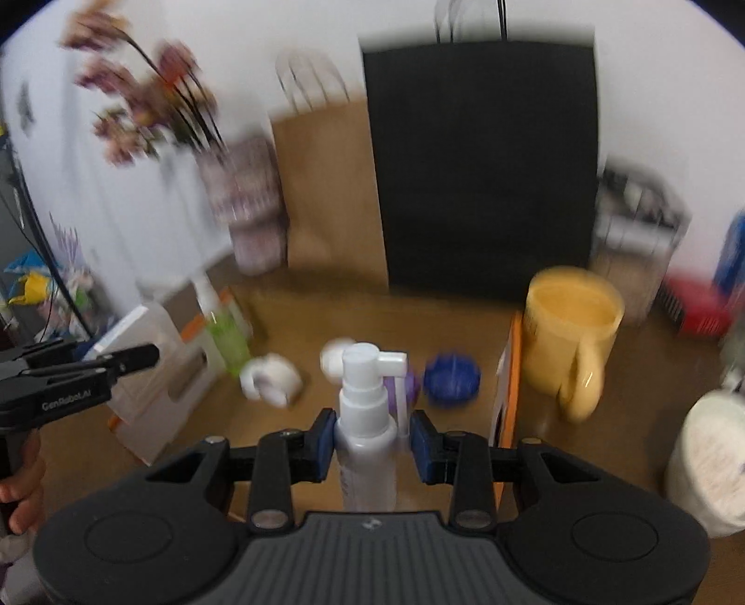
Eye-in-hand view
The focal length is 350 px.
farther of the white spray bottle at pixel 366,427 and the yellow mug:
yellow mug
the blue lid grasp width (centimeters):
5.5
the blue lid at pixel 451,377 / the green spray bottle at pixel 223,335 distance (centimeters):
23.9
